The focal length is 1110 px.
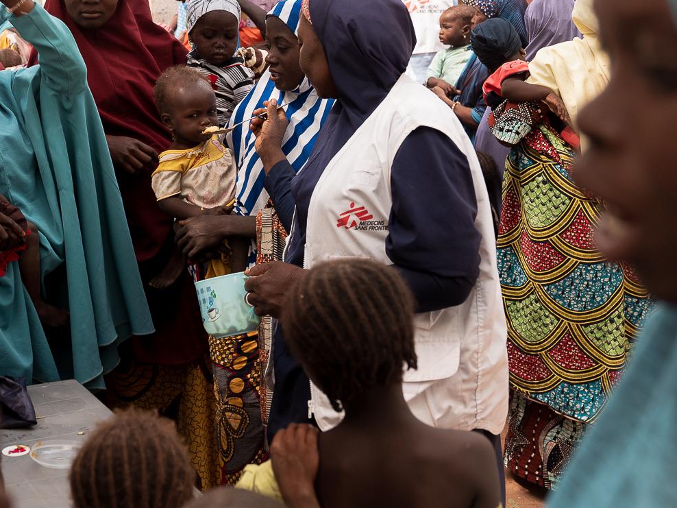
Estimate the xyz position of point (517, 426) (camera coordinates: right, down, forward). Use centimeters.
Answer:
(86, 83, 561)

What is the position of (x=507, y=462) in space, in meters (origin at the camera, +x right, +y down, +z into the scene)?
(0.83, 1.03, 5.72)

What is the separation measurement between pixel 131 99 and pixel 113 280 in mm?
773

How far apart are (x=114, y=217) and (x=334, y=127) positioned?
1.10 m

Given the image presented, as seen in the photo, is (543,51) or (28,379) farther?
(543,51)

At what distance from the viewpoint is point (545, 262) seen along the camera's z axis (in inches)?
199

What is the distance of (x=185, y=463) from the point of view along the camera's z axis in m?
2.18

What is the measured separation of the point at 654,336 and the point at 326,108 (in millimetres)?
2757

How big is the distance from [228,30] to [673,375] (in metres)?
4.35

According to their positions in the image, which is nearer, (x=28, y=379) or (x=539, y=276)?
(x=28, y=379)

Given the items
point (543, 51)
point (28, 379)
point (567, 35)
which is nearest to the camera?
point (28, 379)

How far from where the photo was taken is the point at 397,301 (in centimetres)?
235

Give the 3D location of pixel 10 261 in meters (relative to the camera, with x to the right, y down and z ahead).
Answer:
(-1.08, 0.03, 3.59)

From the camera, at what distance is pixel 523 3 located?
8.55 metres

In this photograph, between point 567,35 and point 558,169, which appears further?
point 567,35

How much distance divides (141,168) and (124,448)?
228 cm

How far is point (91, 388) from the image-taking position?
13.5 feet

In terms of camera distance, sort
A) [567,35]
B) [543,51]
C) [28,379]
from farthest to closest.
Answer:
1. [567,35]
2. [543,51]
3. [28,379]

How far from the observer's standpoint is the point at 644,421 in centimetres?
118

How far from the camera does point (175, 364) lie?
171 inches

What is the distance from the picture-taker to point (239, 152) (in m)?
4.23

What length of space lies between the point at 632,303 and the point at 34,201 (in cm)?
263

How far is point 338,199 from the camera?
3.07 meters
